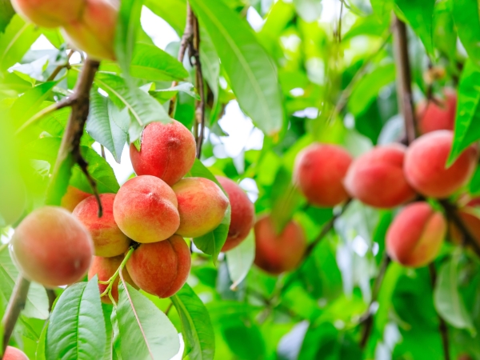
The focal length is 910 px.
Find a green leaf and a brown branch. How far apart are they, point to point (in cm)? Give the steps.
Green leaf: at (451, 297), depth ≈ 116.7 cm
Brown branch: at (403, 78), depth ≈ 117.8 cm
Offset across the image ≈ 28.6 cm
Depth offset = 117.8 − 116.7 = 1.1 cm
Straight-line distance = √(offset across the image² + depth offset²) = √(28.6² + 1.1²) = 28.6 cm
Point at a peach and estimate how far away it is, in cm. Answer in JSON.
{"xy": [52, 247], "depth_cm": 67.4}
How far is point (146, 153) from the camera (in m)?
0.755
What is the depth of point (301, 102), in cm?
127.4
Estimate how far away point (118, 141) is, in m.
0.758
